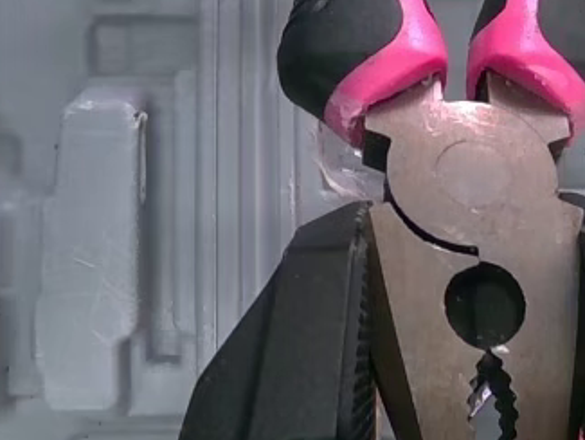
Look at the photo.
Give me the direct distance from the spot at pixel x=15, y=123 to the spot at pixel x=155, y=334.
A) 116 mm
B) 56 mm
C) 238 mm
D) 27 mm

B

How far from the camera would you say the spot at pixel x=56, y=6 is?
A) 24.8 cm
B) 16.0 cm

B

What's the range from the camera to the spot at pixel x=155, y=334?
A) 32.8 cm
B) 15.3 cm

B

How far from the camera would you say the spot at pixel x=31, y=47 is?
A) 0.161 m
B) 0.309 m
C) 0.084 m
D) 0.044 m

A

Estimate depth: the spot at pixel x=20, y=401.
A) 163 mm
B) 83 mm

A

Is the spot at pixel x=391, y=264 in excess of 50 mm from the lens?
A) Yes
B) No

A

